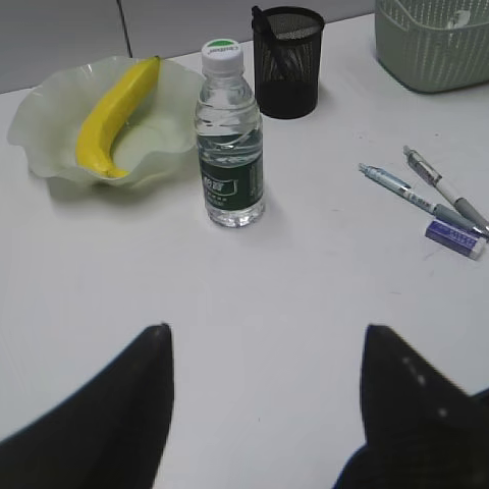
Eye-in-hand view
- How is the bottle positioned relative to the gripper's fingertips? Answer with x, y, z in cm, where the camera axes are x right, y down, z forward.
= (-2.3, -12.2, 27.8)
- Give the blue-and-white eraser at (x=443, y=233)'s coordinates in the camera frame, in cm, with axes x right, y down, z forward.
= (17.2, 0.7, 45.7)
